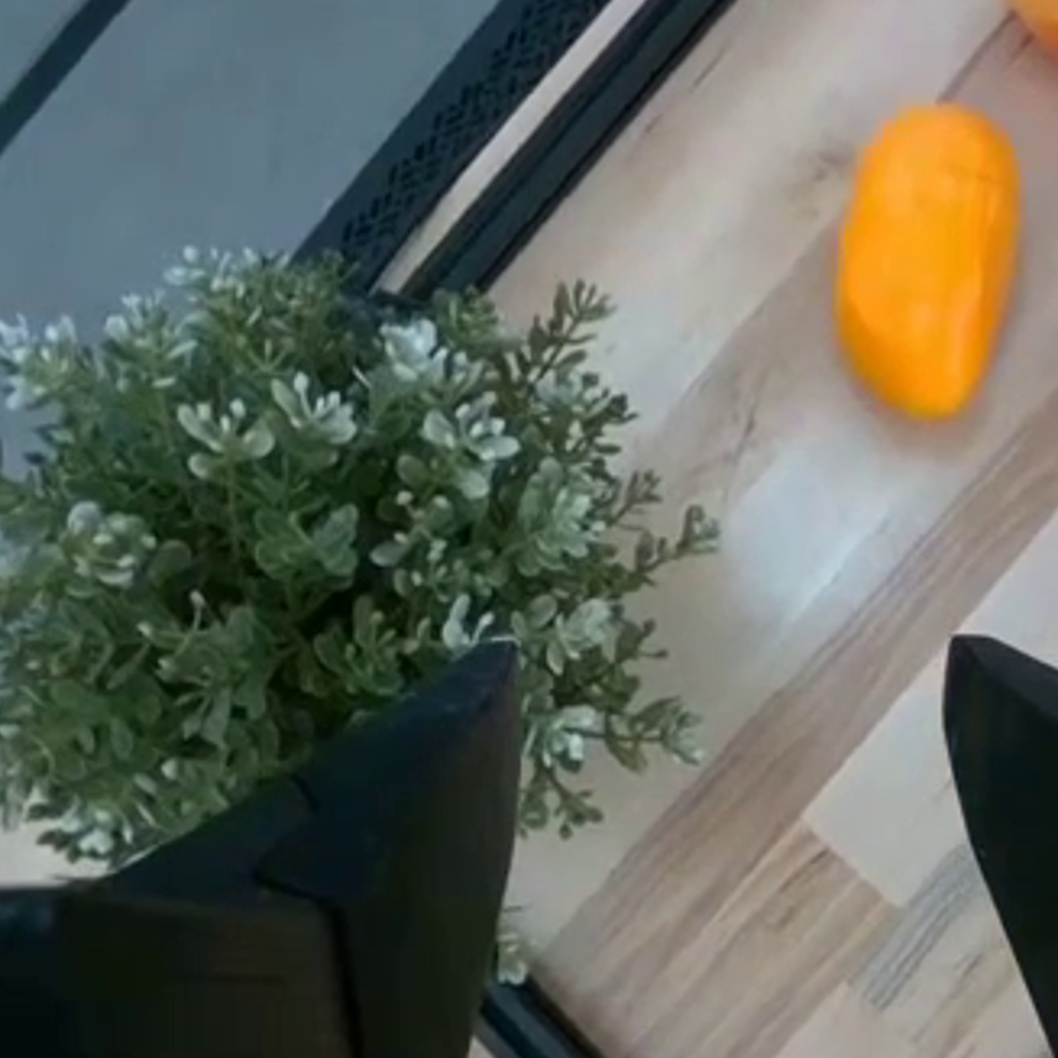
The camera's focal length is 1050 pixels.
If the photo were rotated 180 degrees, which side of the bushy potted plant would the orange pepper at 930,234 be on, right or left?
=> Left
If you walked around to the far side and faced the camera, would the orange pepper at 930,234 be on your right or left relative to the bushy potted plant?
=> Left
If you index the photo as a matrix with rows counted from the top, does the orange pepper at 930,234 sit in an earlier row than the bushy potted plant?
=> Yes
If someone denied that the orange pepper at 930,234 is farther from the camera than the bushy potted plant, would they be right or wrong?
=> Wrong
